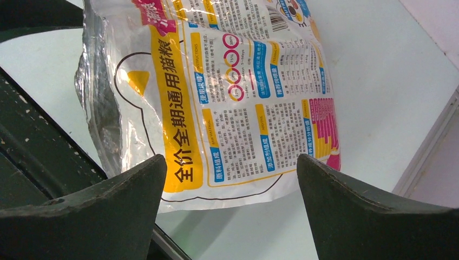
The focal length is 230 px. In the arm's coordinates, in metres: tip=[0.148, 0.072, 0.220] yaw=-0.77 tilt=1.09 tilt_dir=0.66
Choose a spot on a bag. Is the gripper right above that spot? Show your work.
Bag: pixel (204, 91)
Going straight down, the gripper lands at: (212, 163)
Gap right in the picture ≈ -0.008 m
Gap up in the picture ≈ 0.070 m
Picture right, in the arm's axes = (cos(yaw), sin(yaw)) = (cos(-0.77), sin(-0.77)) = (0.718, -0.696)
Picture up, in the arm's axes = (-sin(yaw), cos(yaw)) = (0.696, 0.718)
Move = gap right · picture right + gap up · picture up = -0.008 · (0.718, -0.696) + 0.070 · (0.696, 0.718) = (0.043, 0.056) m
Goal = tip + move = (0.148, 0.072) + (0.043, 0.056) = (0.191, 0.128) m
Length of the move = √(0.043² + 0.056²) = 0.071 m
Lined up (within 0.02 m)? 0.071 ≥ 0.02, so no
